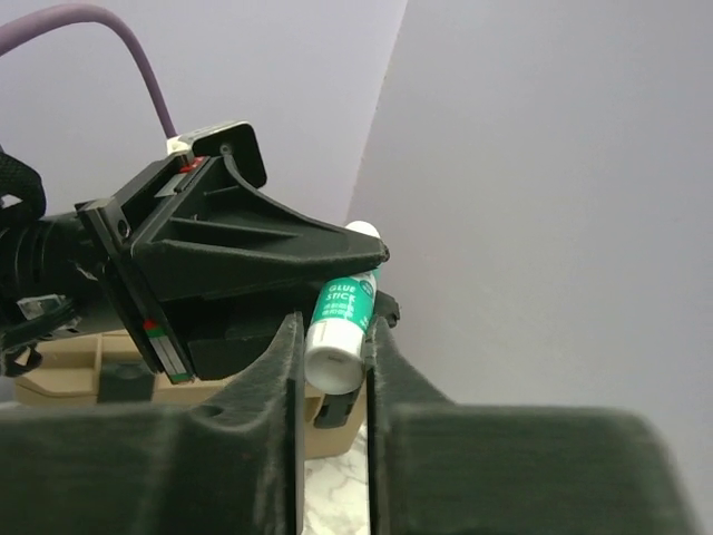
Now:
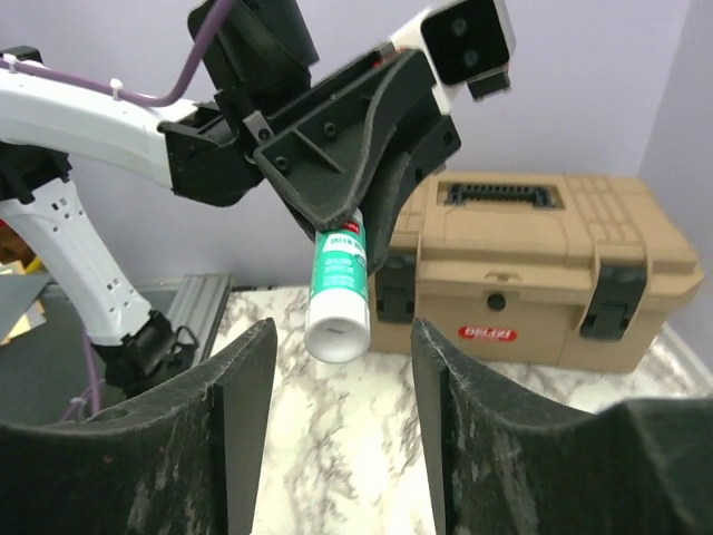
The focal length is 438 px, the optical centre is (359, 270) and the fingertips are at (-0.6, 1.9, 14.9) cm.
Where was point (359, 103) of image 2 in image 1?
[204, 198]
